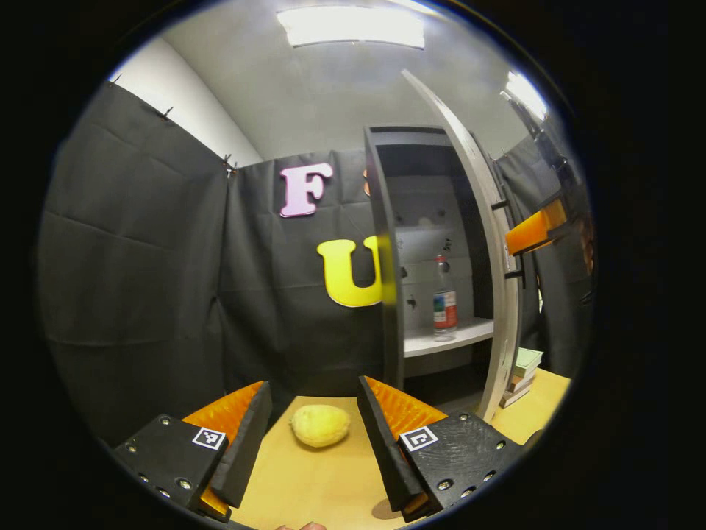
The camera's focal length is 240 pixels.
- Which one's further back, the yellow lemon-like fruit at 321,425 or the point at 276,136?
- The point at 276,136
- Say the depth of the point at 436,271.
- Roughly 807 millimeters
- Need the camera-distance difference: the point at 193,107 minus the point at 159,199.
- Roughly 620 millimeters
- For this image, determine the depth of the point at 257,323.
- Roughly 976 millimeters
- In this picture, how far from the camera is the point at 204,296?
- Roughly 947 millimeters
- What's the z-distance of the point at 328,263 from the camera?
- Roughly 1013 millimeters
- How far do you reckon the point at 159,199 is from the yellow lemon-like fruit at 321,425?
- Roughly 1188 millimeters
